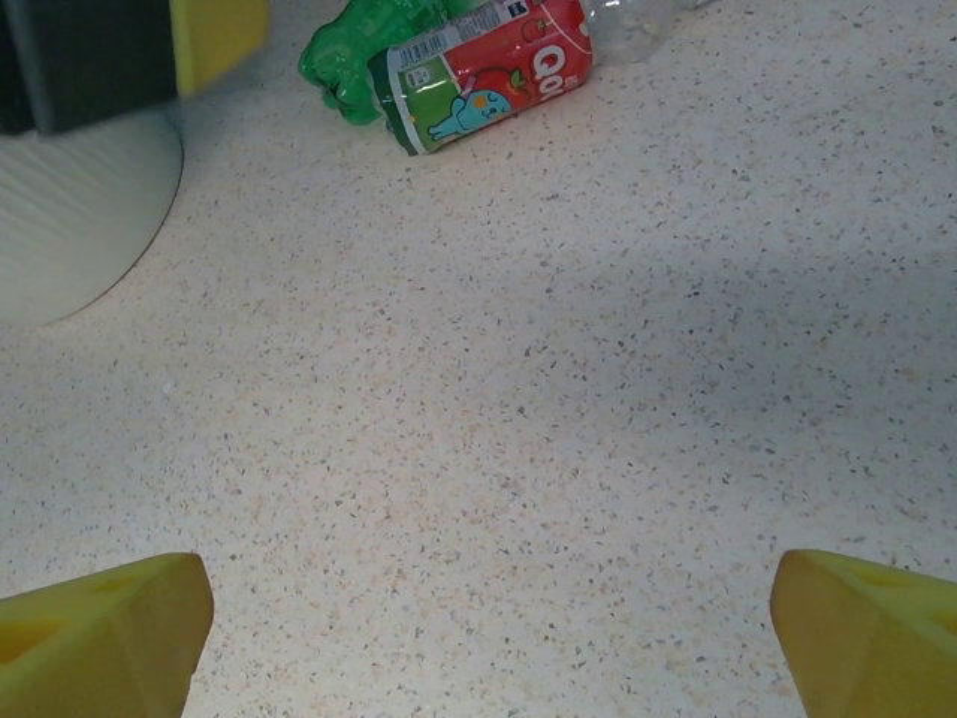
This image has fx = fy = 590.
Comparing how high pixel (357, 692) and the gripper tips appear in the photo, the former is lower.
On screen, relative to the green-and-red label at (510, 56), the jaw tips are lower.
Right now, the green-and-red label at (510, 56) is 31 centimeters from the gripper tips.
